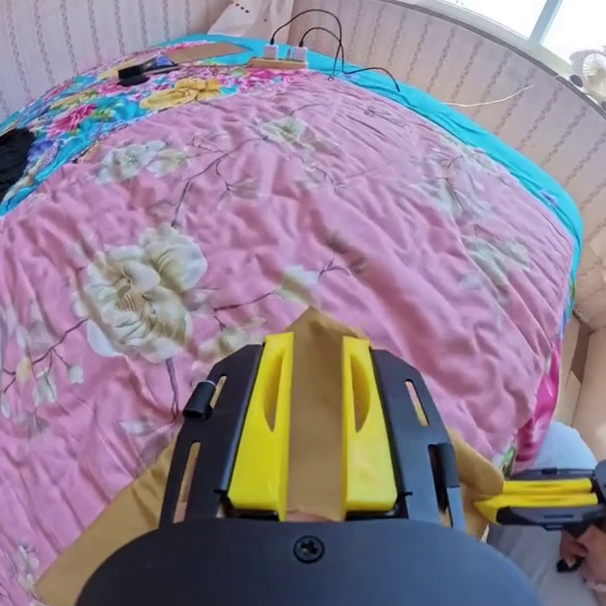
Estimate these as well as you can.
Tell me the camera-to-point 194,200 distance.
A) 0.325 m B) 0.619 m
A) 0.325 m
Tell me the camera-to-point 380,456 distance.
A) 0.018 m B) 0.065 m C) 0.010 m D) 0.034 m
B) 0.065 m
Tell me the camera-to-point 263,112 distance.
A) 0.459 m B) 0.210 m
A) 0.459 m
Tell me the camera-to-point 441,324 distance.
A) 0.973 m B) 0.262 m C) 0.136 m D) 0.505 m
B) 0.262 m
